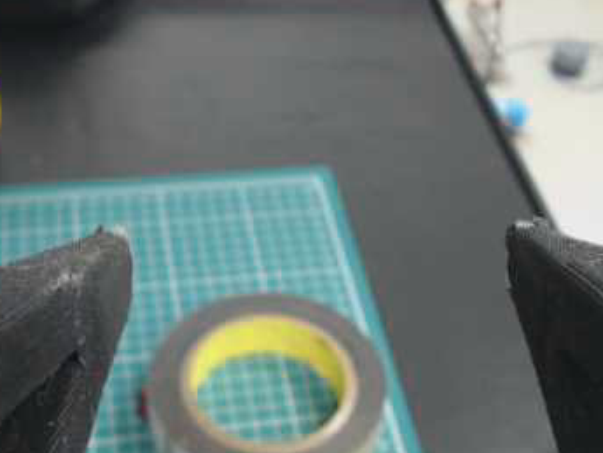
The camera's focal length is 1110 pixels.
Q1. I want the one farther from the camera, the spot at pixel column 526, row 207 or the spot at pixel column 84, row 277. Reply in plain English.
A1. Seen from the camera, of the spot at pixel column 526, row 207 and the spot at pixel column 84, row 277 the further one is the spot at pixel column 526, row 207.

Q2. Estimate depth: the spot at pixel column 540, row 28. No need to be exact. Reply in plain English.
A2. The distance between the lens and the spot at pixel column 540, row 28 is 228 centimeters.

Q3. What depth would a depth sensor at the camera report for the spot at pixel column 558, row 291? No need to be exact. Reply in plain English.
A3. The distance from the camera to the spot at pixel column 558, row 291 comes out to 14 centimeters.

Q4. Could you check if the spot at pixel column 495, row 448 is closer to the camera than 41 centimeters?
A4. no

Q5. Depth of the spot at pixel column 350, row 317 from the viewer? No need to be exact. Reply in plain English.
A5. Looking through the camera, the spot at pixel column 350, row 317 is about 62 centimeters away.

